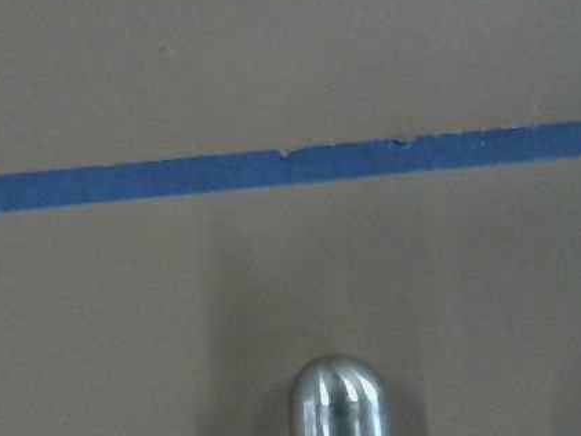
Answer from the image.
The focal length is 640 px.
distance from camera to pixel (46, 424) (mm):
164
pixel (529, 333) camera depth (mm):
176
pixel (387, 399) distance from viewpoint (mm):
171
